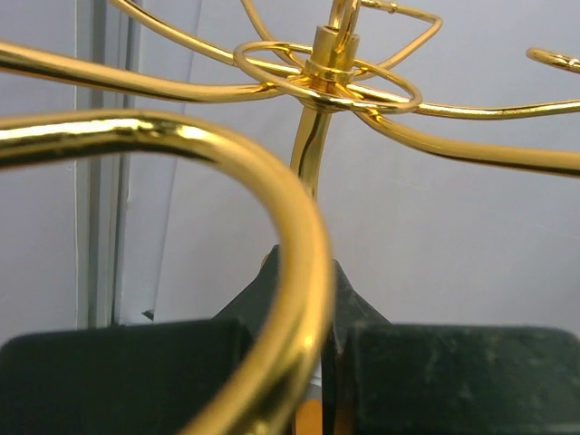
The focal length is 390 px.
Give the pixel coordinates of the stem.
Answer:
(310, 149)

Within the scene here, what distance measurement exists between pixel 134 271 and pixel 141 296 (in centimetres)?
3.2

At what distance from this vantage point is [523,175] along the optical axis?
30.4 centimetres

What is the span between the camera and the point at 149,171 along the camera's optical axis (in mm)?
353

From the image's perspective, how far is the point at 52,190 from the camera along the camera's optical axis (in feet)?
0.997

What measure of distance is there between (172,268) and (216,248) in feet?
0.176

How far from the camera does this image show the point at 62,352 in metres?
0.034

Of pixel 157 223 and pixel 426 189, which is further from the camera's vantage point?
pixel 157 223

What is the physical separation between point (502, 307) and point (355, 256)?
0.152 metres

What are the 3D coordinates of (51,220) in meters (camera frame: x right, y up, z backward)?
(-0.182, -0.002, -0.314)

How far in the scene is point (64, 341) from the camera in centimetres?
3.5

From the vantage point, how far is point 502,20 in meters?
0.260

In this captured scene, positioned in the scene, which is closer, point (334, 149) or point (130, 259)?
point (334, 149)

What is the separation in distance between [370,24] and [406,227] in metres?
0.167

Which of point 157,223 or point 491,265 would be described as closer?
point 491,265

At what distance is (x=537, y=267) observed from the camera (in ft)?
1.106

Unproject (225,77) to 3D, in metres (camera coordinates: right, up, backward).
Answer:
(-0.049, 0.109, -0.308)

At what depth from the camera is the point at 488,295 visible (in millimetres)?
357
